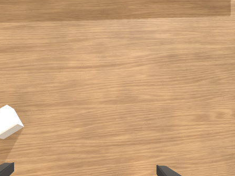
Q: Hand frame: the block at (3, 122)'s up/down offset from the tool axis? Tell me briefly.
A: Should be 1.8 cm up.
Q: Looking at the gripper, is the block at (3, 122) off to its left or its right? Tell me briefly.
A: Left, judging by the image.
